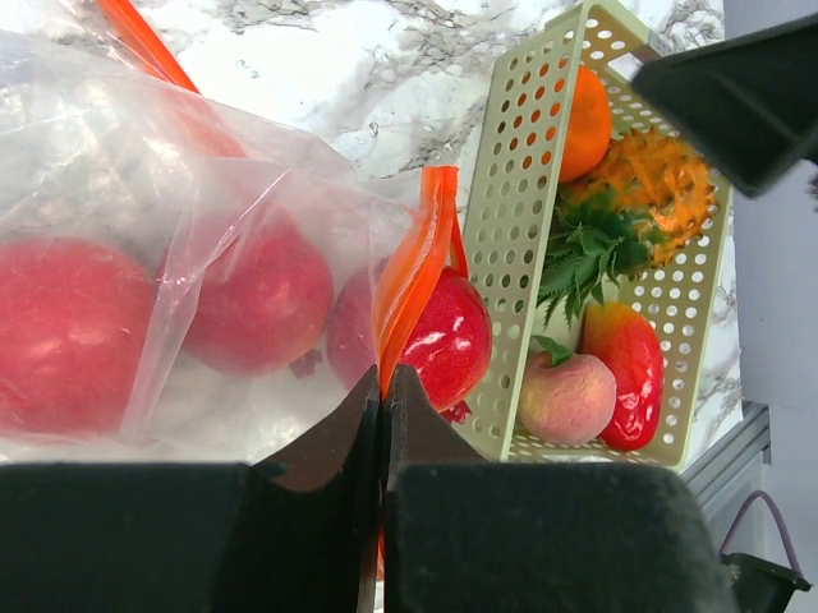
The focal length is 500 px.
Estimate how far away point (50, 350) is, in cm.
18.4
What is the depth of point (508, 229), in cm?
30.8
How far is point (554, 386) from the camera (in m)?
0.339
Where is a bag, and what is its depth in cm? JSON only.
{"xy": [185, 235], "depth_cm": 23.3}
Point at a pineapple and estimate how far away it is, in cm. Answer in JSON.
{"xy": [626, 216], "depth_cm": 33.0}
